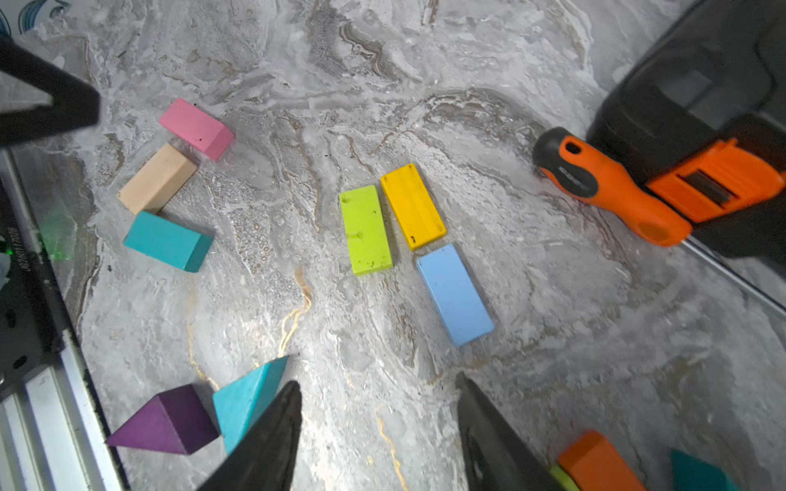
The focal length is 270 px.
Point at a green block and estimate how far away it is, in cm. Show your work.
Position in the image: (365, 230)
Edge pixels: (356, 189), (373, 272)
Size in the image = √((373 − 356)² + (272 − 189)²) = 85 px
Actual size ≈ 6.1 cm
Depth = focal length × actual size / size in the image = 270 × 6.1 / 85 = 19.4 cm
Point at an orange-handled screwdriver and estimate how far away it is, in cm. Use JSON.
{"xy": [608, 187], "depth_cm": 18.7}
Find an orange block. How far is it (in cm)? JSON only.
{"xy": [596, 463], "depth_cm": 15.8}
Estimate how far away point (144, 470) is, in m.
0.19
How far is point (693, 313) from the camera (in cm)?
18.8
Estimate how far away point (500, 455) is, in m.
0.07
